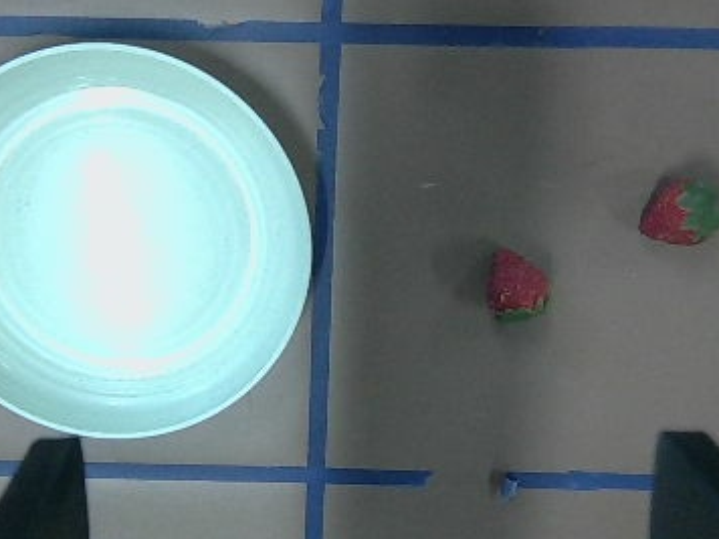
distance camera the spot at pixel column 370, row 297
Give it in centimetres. 48.7 cm
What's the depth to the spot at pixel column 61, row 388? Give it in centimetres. 47.9 cm
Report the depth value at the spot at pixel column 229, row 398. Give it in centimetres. 47.2 cm
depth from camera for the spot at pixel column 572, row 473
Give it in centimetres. 52.4 cm
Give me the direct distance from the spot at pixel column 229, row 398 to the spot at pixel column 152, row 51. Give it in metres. 0.174 m
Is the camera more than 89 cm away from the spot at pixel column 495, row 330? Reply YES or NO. NO
